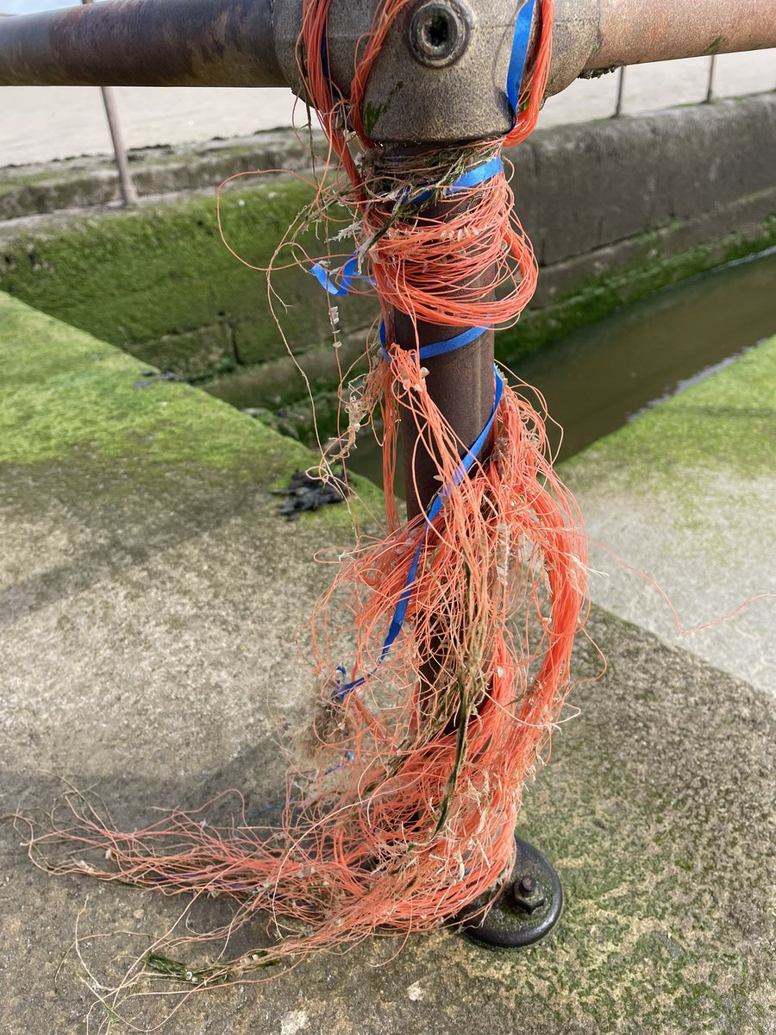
Question: What depth would a depth sensor at the camera report for the blue ribbon at 430,519?
Answer: 764 mm

Question: Kindly provide the distance between pixel 569,826 and the metal base plate at 518,905.
Answer: 93 mm

Question: The blue ribbon at 430,519 from pixel 610,811, distance?
Answer: 323 mm

Question: So how far away from us is pixel 462,814 in this picture?
Answer: 826 mm

Question: distance from pixel 462,814 to pixel 231,786?
Answer: 243 mm

Question: Say the depth of the metal base plate at 518,905.
Answer: 875 mm

Question: Pixel 231,786 closer than 750 mm to the lens?
Answer: no

